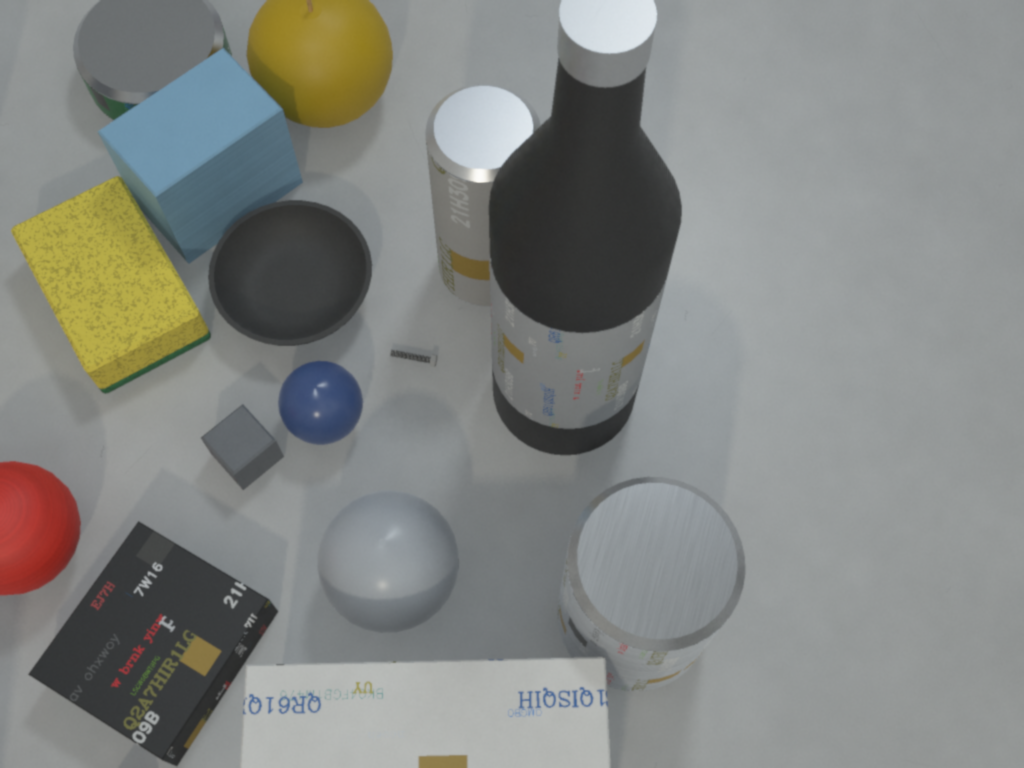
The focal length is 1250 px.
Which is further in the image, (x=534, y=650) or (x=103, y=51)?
(x=103, y=51)

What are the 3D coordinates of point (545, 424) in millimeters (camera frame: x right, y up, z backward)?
(16, -20, -609)

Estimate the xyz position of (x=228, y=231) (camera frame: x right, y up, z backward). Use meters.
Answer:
(-0.153, 0.082, -0.670)

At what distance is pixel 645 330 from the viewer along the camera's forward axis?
536 mm

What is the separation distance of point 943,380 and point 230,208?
0.39m

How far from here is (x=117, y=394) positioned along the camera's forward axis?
657 millimetres

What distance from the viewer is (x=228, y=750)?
58.8cm

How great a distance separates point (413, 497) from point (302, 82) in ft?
0.78

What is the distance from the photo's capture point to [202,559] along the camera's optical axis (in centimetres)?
59.5

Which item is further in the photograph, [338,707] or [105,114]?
[105,114]

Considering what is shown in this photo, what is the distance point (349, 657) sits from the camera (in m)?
0.60

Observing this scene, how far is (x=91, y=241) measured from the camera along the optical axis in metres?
0.66

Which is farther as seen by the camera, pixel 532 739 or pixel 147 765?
pixel 147 765

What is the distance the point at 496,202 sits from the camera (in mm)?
481

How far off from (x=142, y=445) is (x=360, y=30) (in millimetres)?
248

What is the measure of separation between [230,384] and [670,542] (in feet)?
0.88

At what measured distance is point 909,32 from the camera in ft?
2.46
